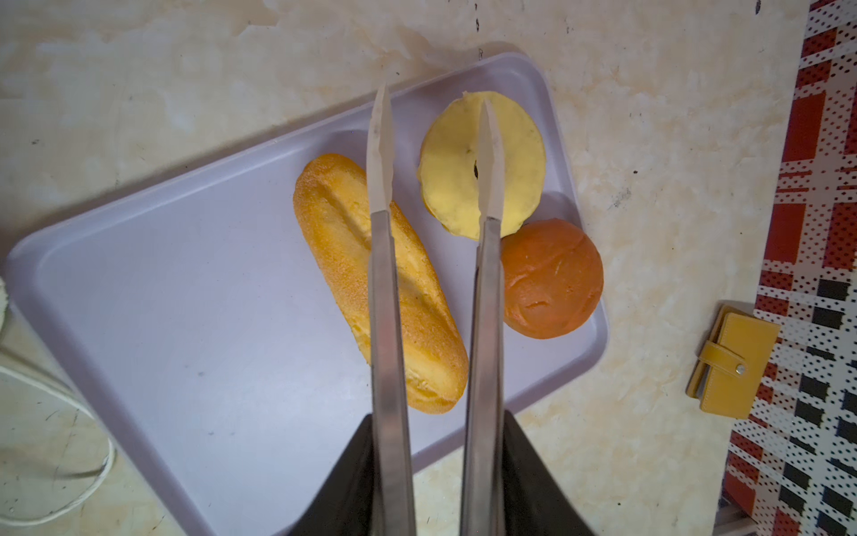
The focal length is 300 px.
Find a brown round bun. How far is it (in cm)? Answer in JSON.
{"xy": [551, 259], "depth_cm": 21.7}
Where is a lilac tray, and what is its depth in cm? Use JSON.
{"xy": [171, 293], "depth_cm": 20.5}
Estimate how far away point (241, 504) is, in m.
0.24
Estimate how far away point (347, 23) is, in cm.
20.8
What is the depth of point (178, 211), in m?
0.20
